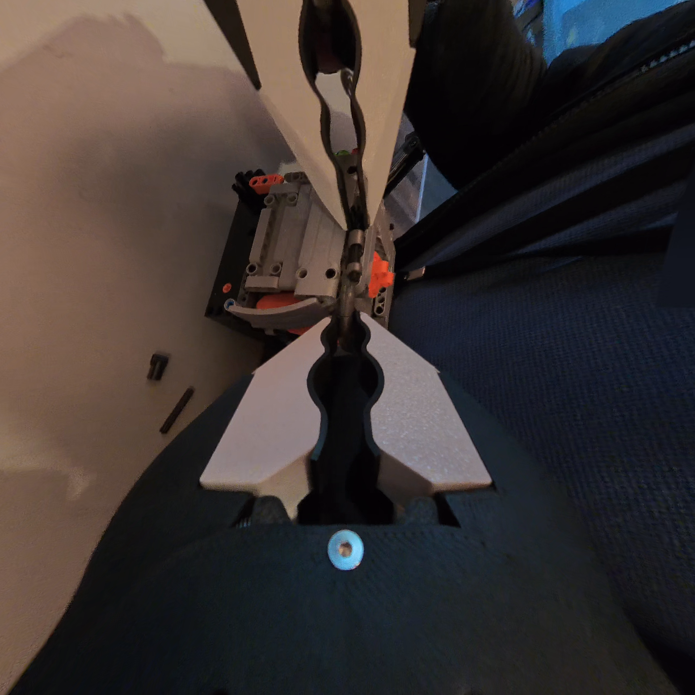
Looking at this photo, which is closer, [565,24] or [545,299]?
[545,299]

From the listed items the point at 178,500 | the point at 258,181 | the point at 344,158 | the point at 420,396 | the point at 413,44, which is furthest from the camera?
the point at 258,181

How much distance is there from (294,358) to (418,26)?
0.129 meters

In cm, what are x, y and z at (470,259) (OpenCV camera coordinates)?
(7.8, -5.6, 18.7)

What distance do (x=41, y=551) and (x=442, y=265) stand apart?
27.5 cm

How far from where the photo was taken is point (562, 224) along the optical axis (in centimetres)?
16.0

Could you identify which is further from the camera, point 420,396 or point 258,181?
point 258,181

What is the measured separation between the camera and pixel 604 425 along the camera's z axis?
106 millimetres

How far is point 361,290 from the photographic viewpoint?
0.153 meters

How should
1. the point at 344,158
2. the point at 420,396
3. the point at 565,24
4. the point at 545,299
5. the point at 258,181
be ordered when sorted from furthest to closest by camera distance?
the point at 565,24 > the point at 258,181 > the point at 344,158 > the point at 545,299 > the point at 420,396

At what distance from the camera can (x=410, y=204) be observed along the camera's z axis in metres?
2.267

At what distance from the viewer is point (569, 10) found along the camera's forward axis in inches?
92.32

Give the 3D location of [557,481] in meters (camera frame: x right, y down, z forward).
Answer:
(0.079, 0.050, 0.109)

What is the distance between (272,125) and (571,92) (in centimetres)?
25.7

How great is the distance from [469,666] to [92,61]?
303 mm

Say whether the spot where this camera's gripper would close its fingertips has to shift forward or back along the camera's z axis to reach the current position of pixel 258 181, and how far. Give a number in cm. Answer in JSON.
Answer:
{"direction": "forward", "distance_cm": 3.8}

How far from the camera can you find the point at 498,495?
2.40 inches

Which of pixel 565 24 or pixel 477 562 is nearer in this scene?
pixel 477 562

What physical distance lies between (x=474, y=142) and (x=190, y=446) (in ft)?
1.145

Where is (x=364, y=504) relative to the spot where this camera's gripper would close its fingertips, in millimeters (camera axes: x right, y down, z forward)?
(10, 111, 26)

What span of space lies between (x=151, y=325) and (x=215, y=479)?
6.38 inches

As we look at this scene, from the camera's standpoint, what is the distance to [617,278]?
12.7 cm

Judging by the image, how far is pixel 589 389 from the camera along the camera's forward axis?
0.375ft

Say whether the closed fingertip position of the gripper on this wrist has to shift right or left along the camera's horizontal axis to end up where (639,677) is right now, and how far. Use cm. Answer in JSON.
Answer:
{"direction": "right", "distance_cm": 4.0}

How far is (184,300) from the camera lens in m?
0.202

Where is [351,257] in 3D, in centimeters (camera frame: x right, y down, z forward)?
(0.2, -4.4, 14.2)

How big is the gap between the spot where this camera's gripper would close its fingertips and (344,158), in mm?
93
